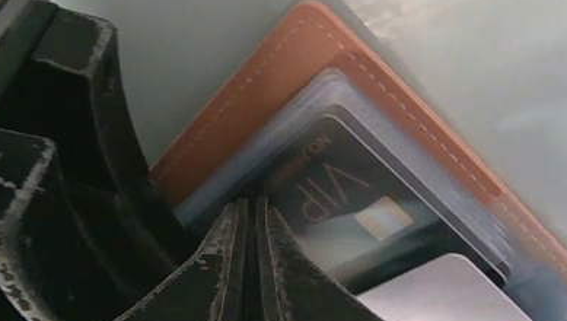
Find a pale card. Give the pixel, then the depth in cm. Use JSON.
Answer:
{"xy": [451, 307], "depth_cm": 14.0}

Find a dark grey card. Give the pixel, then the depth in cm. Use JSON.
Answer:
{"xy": [349, 196], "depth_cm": 13.8}

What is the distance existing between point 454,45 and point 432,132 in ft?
0.060

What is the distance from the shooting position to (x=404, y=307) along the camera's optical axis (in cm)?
14.5

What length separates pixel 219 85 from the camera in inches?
6.03

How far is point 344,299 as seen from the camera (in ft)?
0.296

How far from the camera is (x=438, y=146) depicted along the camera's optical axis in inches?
5.21

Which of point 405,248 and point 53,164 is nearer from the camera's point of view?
point 53,164

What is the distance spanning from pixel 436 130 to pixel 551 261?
0.037m

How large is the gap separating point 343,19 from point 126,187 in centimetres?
5.9

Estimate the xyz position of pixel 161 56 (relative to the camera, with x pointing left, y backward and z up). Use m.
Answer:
(0.031, -0.156, 0.026)

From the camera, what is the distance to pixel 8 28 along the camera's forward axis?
4.60 inches

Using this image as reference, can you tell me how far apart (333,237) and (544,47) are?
6.1 centimetres

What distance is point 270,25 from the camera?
0.456 ft

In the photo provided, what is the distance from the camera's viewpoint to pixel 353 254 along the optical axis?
0.147 m

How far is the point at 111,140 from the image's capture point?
130 millimetres

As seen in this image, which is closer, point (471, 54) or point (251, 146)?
point (471, 54)

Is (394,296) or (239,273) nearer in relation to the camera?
(239,273)

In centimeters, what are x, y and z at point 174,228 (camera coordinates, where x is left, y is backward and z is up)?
(2.7, -15.5, -1.7)
